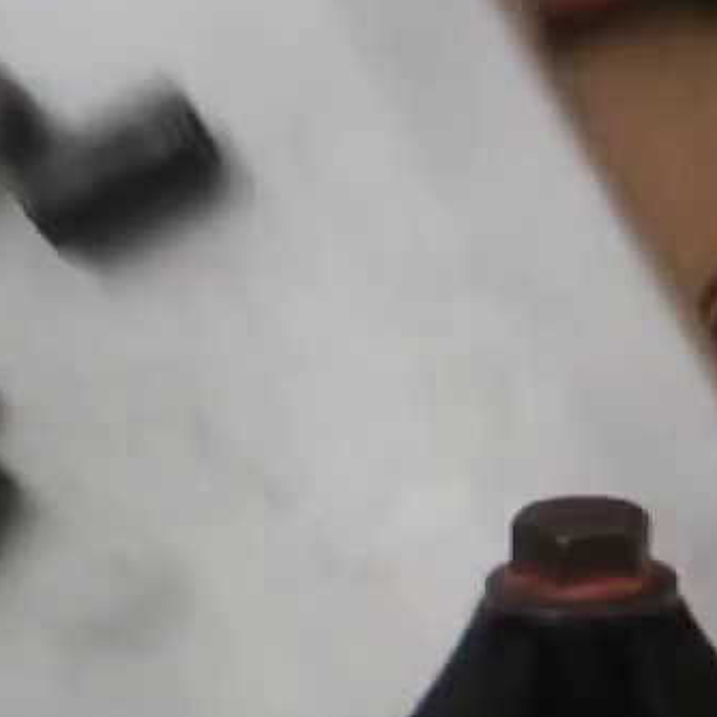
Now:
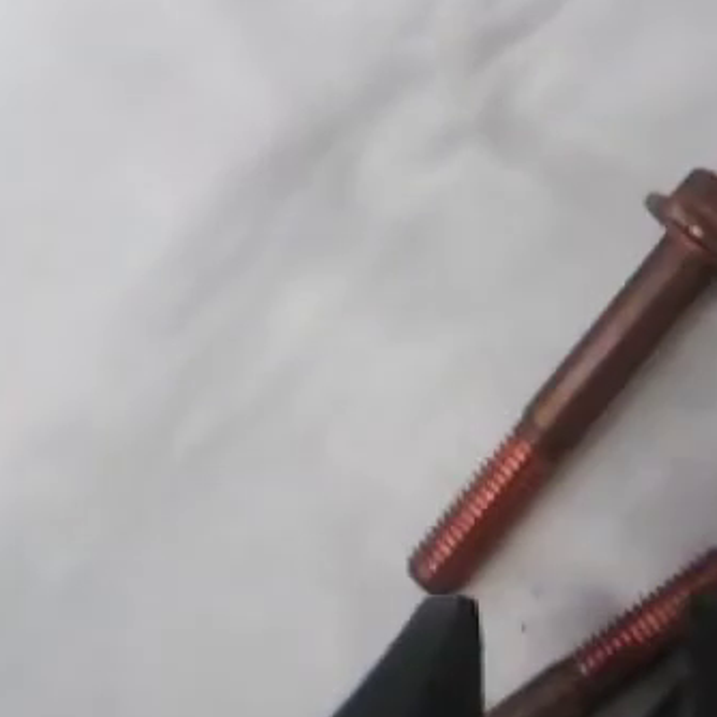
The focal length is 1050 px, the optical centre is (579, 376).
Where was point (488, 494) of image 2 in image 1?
out of view
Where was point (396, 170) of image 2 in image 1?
out of view
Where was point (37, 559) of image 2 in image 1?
out of view
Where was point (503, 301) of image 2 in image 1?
out of view
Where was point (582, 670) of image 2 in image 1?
out of view
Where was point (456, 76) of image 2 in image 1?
out of view
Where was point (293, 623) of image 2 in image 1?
out of view
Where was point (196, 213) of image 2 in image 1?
out of view
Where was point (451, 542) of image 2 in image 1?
out of view
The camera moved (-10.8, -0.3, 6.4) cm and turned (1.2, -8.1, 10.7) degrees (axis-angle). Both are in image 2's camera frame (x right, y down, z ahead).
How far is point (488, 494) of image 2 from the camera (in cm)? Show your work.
Same point in image 1: out of view, so can't triangulate
Depth ≈ 15.5 cm
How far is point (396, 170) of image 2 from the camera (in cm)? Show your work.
Same point in image 1: out of view, so can't triangulate
Depth ≈ 17.1 cm
